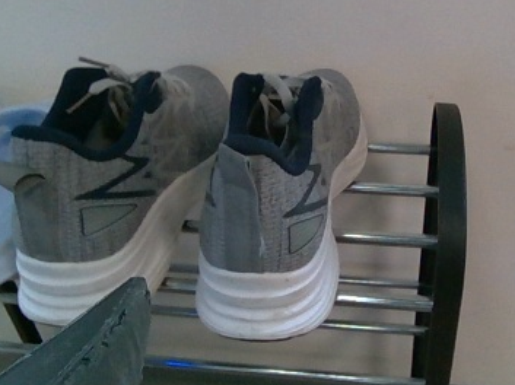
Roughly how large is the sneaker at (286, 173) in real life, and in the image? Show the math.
True span ≈ 17.2 cm
Endpoints: (250, 338), (308, 73)
Span in the image = √((308 − 250)² + (338 − 73)²) = 271 px
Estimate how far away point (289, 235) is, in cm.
32.2
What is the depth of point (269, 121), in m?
0.342
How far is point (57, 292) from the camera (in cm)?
33.8
